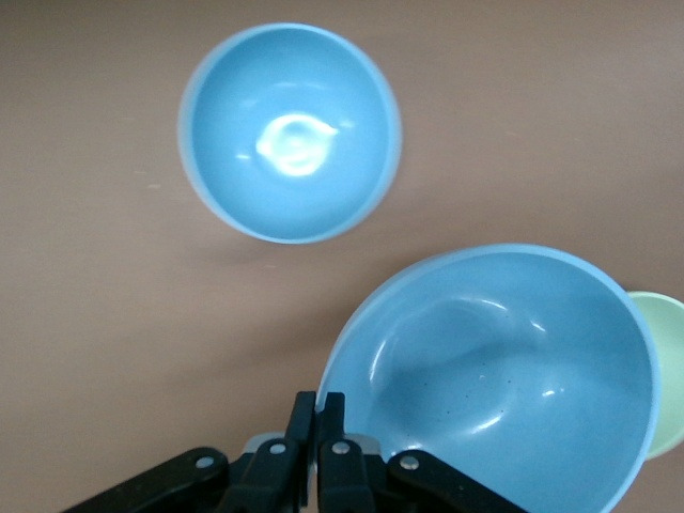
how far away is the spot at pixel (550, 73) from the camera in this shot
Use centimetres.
32.0 cm
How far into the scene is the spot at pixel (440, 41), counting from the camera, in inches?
12.2 in
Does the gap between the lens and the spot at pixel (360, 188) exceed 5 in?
yes
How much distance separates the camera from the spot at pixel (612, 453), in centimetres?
16.3 cm
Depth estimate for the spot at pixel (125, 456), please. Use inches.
13.4 in
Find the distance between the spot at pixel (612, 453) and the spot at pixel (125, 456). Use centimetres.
35.0 cm
